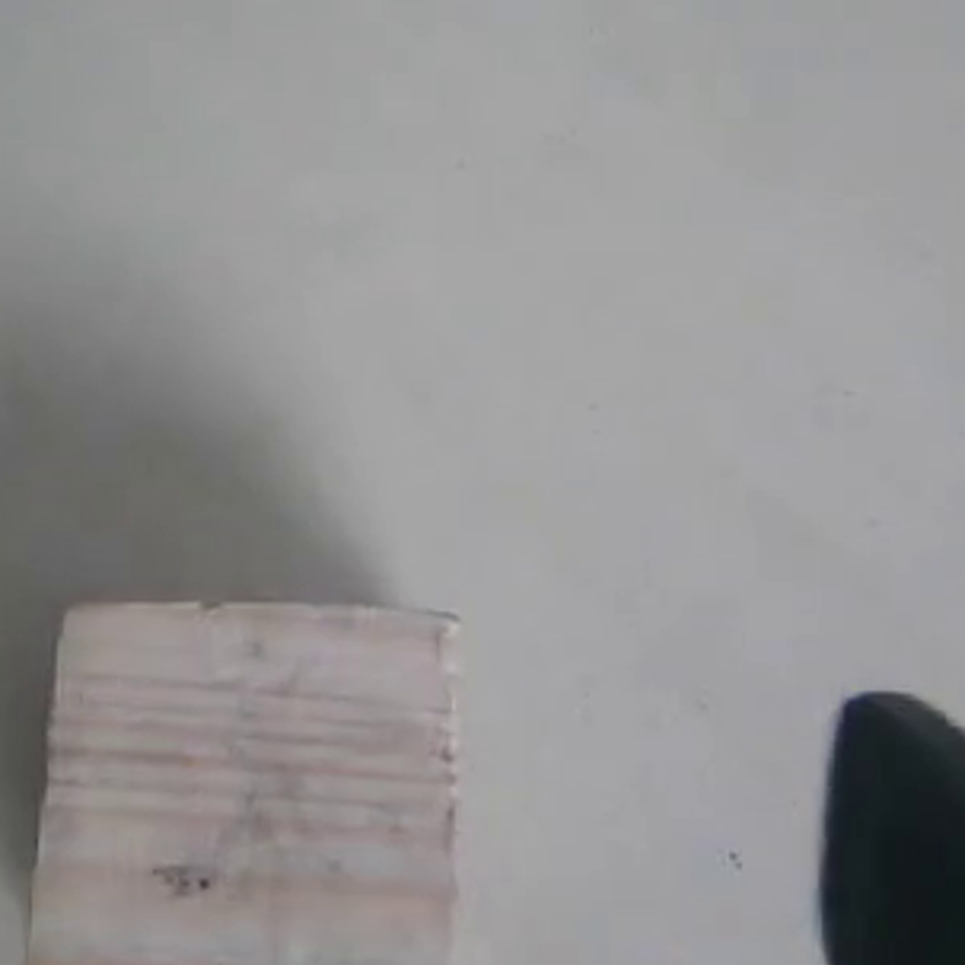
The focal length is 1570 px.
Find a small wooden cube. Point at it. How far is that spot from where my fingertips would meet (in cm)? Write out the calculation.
Where the fingertips would meet: pixel (373, 787), depth ≈ 12.0 cm
Small wooden cube: pixel (246, 829), depth ≈ 18.6 cm
Forward = object depth - fingertip depth = 18.6 - 12.0 = 6.6 cm
Right of the fingertips ≈ -1.5 cm
Down from the fingertips ≈ 2.2 cm
Total distance = √(forward² + right² + down²) = √(6.6² + (-1.5)² + 2.2²) = 7.1 cm
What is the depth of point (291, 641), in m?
0.194
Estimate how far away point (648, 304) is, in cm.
26.3
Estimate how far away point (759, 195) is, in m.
0.270
